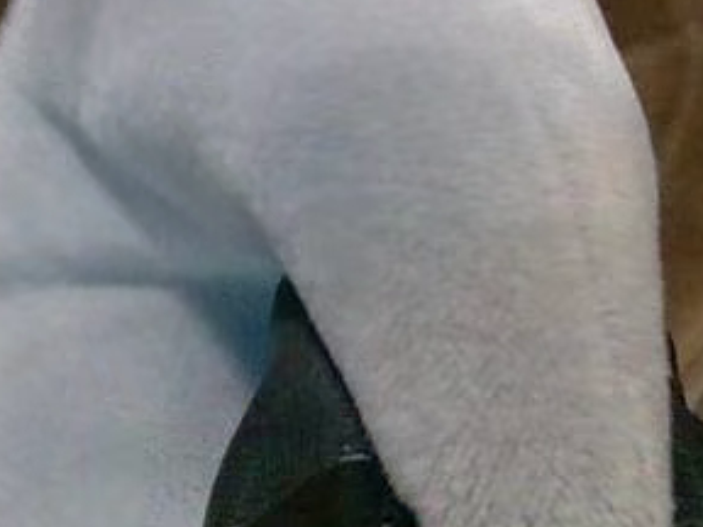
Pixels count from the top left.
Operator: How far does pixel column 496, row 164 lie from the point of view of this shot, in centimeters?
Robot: ~6.2 centimeters
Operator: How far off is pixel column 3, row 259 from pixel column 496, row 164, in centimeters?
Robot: ~7.5 centimeters
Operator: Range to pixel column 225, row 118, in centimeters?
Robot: ~7.6 centimeters
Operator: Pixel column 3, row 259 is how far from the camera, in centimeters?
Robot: ~11.7 centimeters
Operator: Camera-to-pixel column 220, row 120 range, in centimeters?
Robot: ~7.7 centimeters
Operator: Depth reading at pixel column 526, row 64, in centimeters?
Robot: ~6.6 centimeters
